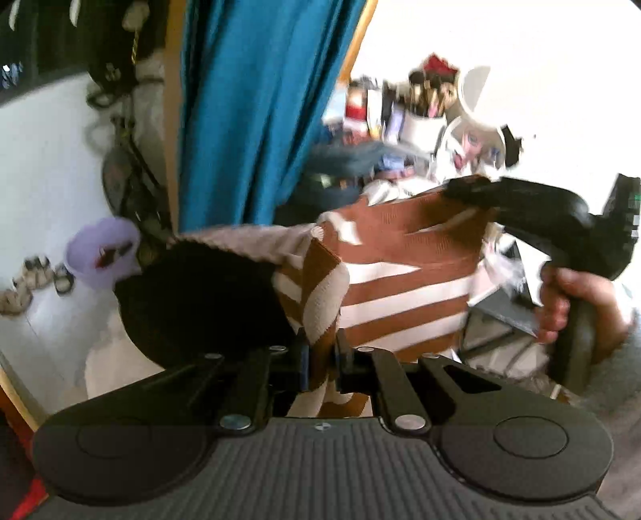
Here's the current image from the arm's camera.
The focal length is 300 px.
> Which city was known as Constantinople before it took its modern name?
Istanbul was formerly known as Constantinople.
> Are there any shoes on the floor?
Yes, on the left.
> I need the actual distance from the teal curtain at (256, 112) to the lilac bucket at (102, 256), not the on-screen one. Measure in mm. Reply in plain English.
1383 mm or so.
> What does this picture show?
A black gripper is in front of a striped knitted garment in a cluttered room, with a curtain hanging behind it and a hand holding a black device on the right.
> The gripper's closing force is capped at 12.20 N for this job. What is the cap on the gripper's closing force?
12.20 N.
> For my depth test, please say which of the point at (142, 112) and the teal curtain at (256, 112) is the farther object. Reply in plain English.
Looks like the point at (142, 112).
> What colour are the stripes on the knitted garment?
Brown and white.
